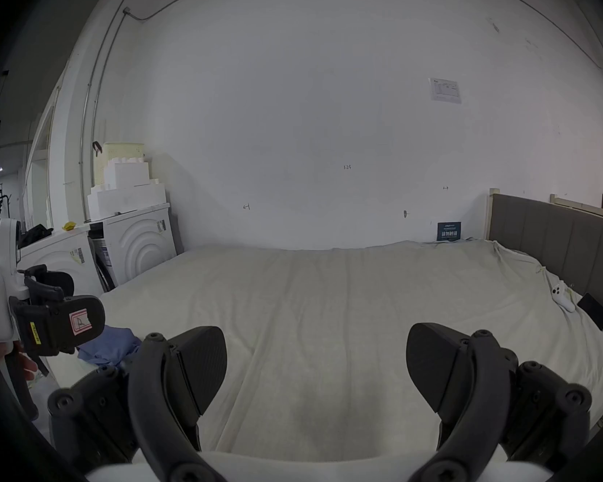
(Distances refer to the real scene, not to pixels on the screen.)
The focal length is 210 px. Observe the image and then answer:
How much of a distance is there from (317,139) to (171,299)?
3.589 feet

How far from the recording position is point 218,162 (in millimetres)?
1255

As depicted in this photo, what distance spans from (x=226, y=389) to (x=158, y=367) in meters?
0.42

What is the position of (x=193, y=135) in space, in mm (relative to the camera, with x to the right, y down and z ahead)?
(-795, -738, 1236)

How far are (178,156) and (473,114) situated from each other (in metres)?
2.08

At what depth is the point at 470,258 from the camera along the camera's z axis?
2.463ft

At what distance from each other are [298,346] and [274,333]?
3.29 inches

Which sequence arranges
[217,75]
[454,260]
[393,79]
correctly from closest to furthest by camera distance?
[454,260] < [393,79] < [217,75]

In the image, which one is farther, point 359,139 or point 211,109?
point 211,109

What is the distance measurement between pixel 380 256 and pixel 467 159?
857 millimetres

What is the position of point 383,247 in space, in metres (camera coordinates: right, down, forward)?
(0.457, 0.039, 1.097)

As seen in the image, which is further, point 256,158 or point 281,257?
point 256,158

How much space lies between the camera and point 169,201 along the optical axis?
142.3 cm

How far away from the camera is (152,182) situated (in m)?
1.21

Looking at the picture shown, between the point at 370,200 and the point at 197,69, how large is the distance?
1598mm

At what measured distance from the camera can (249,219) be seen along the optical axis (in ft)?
4.33

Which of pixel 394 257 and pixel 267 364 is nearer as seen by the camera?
pixel 267 364

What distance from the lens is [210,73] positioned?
1067 millimetres

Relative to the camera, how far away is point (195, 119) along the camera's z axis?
119.5 centimetres

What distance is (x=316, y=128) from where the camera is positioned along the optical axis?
108.5 cm

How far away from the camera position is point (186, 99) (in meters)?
1.16

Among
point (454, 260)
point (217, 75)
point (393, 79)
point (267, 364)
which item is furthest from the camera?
point (217, 75)

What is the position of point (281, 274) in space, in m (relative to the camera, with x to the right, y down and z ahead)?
(-0.088, 0.145, 0.884)
